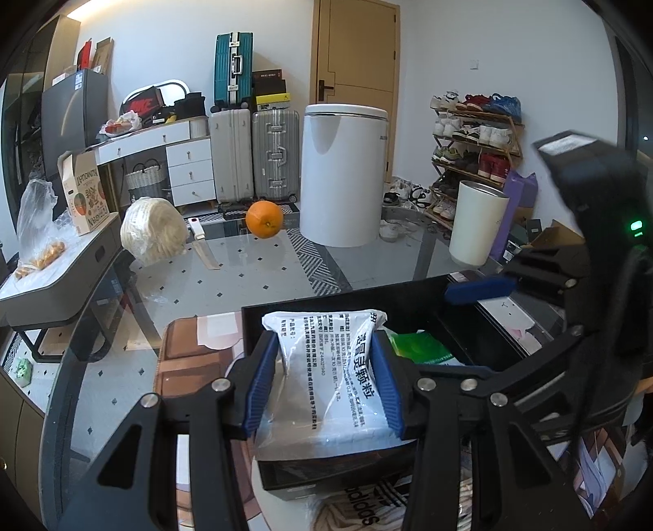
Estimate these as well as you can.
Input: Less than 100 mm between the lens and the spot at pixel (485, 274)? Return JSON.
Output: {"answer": false}
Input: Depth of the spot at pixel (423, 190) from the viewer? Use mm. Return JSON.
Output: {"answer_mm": 1909}
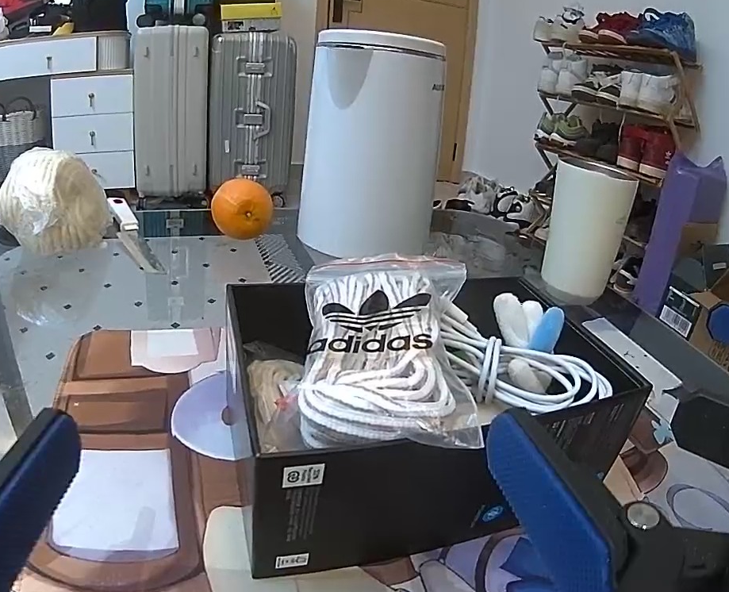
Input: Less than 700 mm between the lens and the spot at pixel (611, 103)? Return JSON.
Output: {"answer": false}
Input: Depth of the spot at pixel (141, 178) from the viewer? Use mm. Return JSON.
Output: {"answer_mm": 1784}
